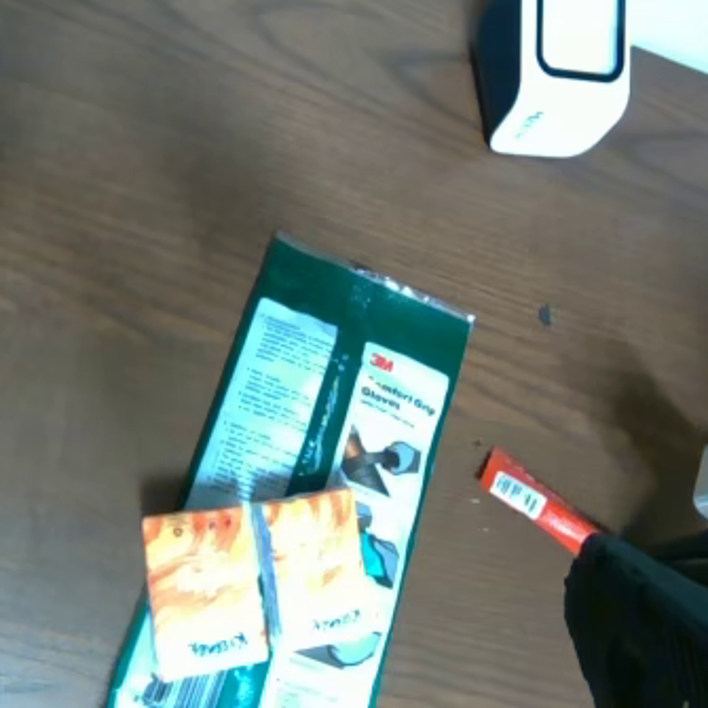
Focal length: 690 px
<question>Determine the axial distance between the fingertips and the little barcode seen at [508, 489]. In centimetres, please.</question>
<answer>About 27.0 cm</answer>
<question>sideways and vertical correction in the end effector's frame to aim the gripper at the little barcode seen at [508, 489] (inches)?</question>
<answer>Right: 6.0 in and down: 8.1 in</answer>
